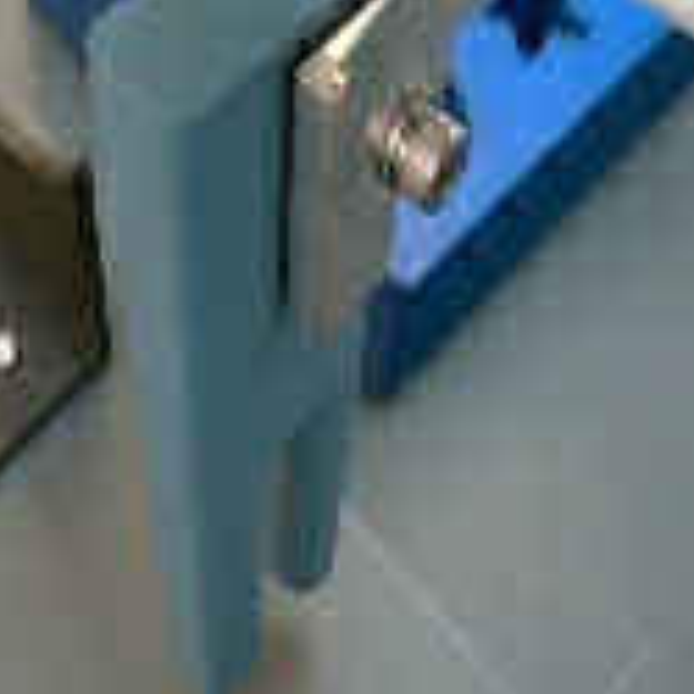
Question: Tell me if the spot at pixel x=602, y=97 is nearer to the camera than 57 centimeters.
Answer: yep

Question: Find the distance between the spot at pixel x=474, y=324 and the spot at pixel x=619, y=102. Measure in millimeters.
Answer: 85 millimeters

